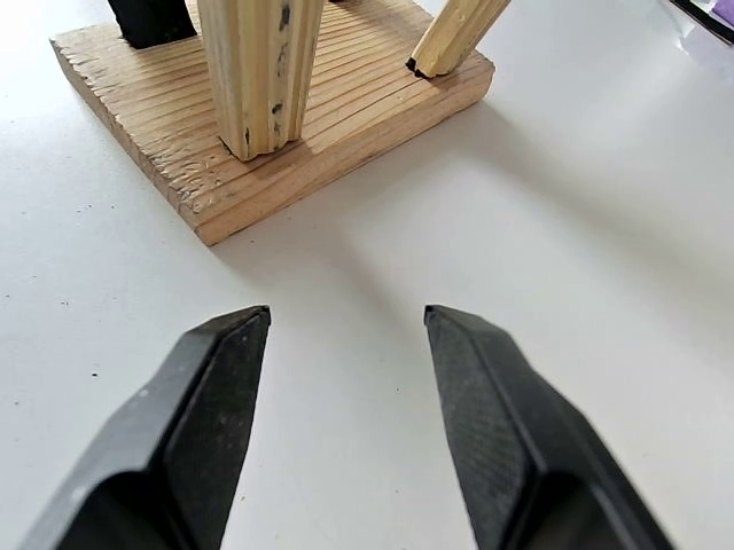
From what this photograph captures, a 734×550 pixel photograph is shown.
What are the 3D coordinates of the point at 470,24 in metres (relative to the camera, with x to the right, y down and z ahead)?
(0.058, -0.143, 0.185)

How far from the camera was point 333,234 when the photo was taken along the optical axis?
0.170m

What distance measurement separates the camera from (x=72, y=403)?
0.395 feet

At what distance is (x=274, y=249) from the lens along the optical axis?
0.525ft

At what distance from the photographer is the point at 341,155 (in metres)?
0.182

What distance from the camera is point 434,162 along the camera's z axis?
0.672 ft

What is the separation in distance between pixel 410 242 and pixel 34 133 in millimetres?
187

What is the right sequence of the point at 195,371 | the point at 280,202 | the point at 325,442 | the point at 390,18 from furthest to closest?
the point at 390,18 > the point at 280,202 > the point at 325,442 > the point at 195,371

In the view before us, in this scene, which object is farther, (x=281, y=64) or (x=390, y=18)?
(x=390, y=18)

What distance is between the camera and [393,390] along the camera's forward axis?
0.461 feet

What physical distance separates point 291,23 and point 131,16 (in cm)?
11.2

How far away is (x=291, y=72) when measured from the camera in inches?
5.39

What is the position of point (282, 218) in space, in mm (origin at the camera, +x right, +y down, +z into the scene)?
(-38, -37, 169)

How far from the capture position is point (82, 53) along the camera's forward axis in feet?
0.566

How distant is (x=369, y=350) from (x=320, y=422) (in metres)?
0.035

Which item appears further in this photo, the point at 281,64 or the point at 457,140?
the point at 457,140

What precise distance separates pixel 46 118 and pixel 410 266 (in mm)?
192

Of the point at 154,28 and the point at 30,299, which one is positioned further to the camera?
the point at 154,28

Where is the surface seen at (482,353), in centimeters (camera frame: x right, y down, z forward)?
(2.3, 1.1, 6.7)

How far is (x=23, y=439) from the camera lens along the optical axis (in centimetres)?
11.3

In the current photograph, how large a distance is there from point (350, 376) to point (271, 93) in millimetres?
117

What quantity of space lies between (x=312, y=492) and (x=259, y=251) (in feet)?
0.328

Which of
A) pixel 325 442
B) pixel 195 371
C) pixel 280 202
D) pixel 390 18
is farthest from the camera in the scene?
pixel 390 18
